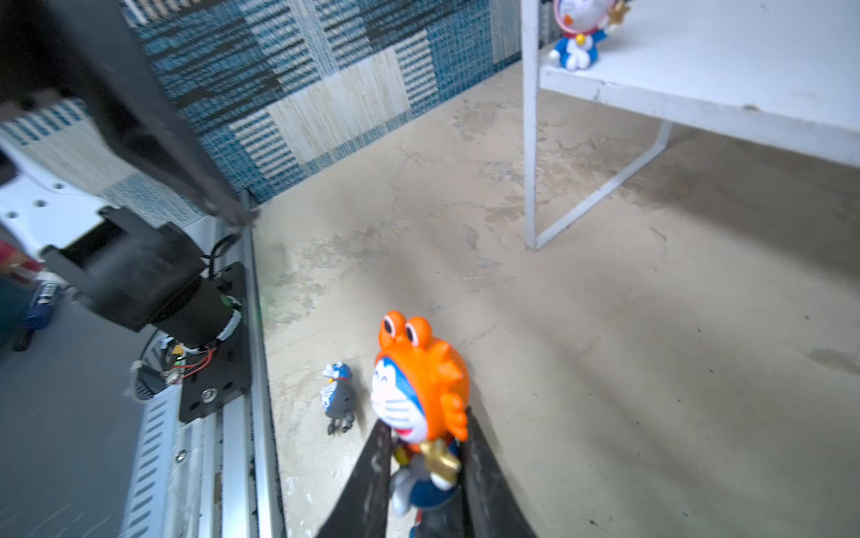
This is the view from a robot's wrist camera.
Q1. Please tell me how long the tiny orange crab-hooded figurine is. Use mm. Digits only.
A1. 49

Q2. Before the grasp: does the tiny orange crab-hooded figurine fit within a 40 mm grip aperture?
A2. Yes.

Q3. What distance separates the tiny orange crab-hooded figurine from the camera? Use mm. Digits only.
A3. 76

